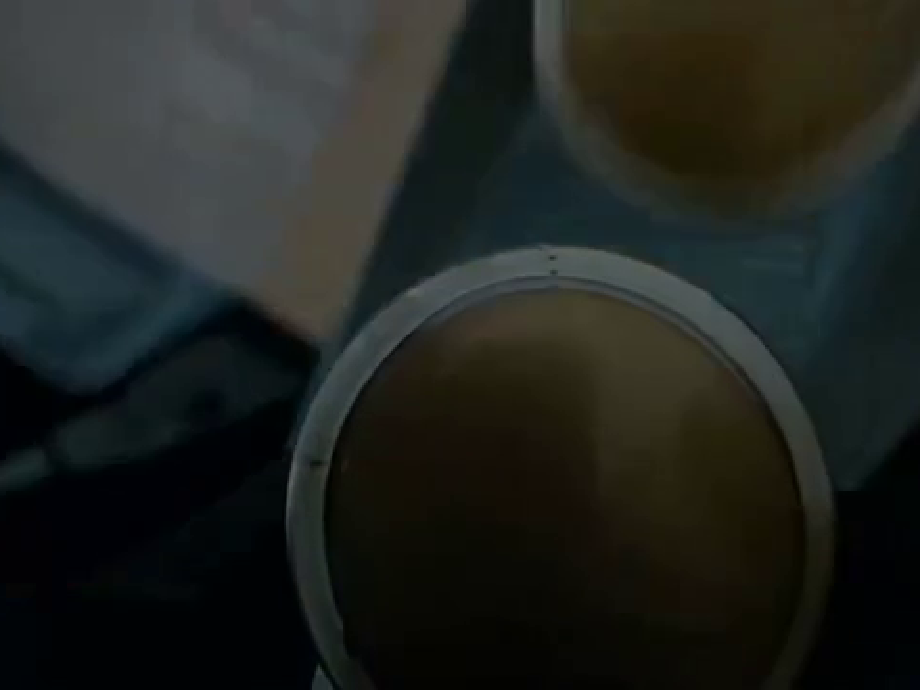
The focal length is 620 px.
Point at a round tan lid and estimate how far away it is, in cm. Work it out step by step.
Position in the image: (566, 529)
Endpoints: (326, 489), (796, 489)
Size in the image = 796 - 326 = 470 px
Physical size ≈ 5.5 cm
Distance = focal length · physical size / size in the image = 620 · 5.5 / 470 = 7.3 cm
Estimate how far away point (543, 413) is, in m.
0.07
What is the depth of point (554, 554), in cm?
7.3
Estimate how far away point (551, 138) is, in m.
0.20
